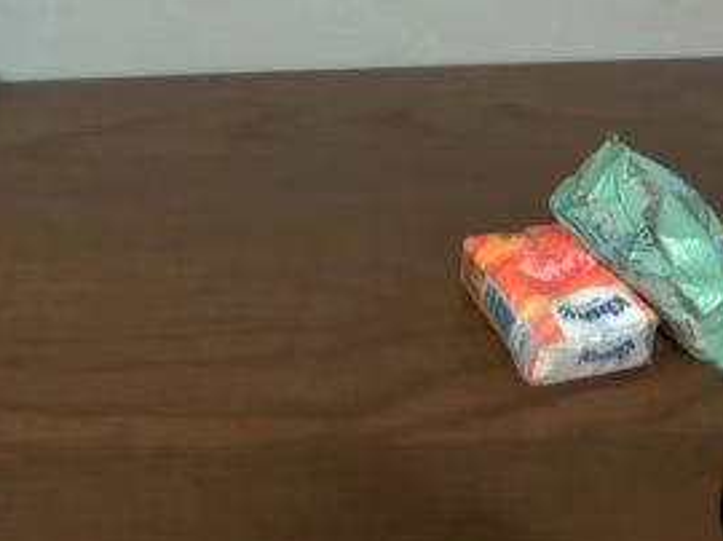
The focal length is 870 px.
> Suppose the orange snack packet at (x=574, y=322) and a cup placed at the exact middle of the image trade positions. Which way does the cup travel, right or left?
right
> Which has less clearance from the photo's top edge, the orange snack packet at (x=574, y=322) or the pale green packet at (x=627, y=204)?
the pale green packet
